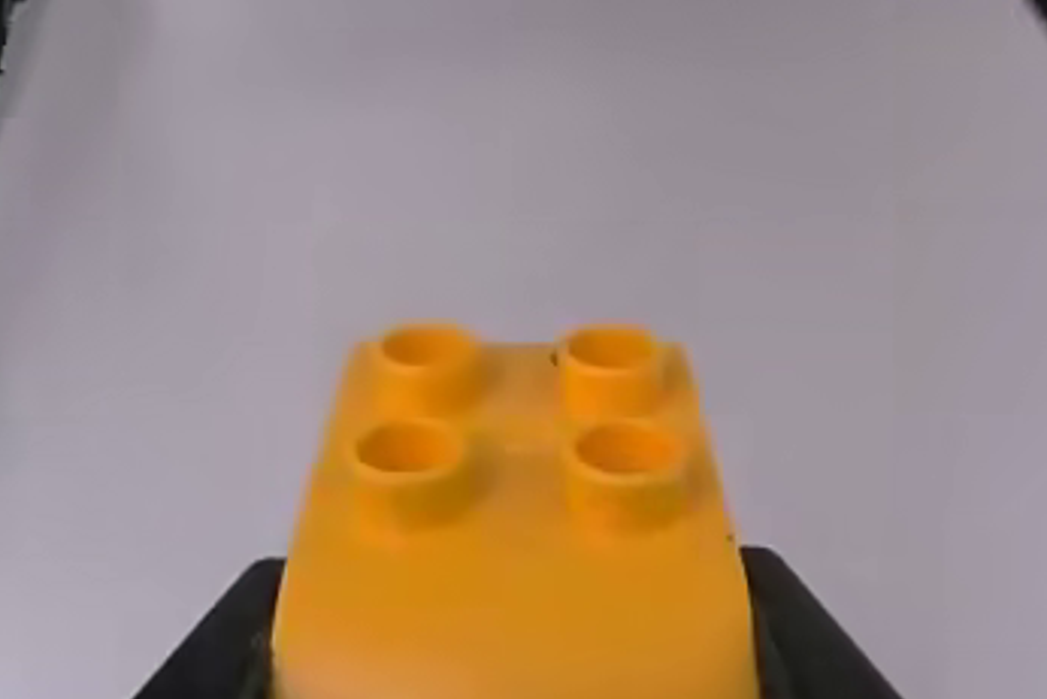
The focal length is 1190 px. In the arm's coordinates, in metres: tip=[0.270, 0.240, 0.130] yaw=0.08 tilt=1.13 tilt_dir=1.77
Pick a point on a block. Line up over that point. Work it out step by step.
Block: at (512, 661)
Going straight down, the gripper lands at: (517, 621)
Gap right in the image ≈ 0.005 m
Gap up in the image ≈ -0.009 m
Image right, in the arm's axes = (cos(yaw), sin(yaw)) = (cos(0.08), sin(0.08)) = (0.997, 0.080)
Image up, in the arm's axes = (-sin(yaw), cos(yaw)) = (-0.080, 0.997)
Move = gap right · image right + gap up · image up = 0.005 · (0.997, 0.080) + (-0.009) · (-0.080, 0.997) = (0.006, -0.009) m
Goal = tip + move = (0.270, 0.240) + (0.006, -0.009) = (0.276, 0.231) m
Length of the move = √(0.006² + (-0.009)²) = 0.011 m
Lined up before moving (within 0.02 m)? 0.011 < 0.02, so yes
